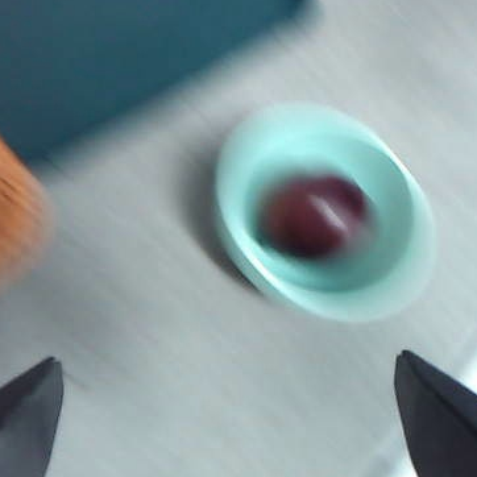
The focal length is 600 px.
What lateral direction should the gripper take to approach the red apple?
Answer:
Right
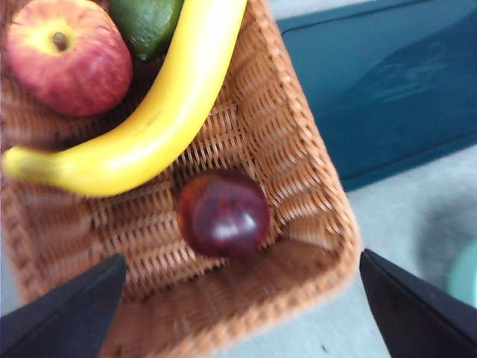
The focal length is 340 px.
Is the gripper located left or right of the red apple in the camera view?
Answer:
Right
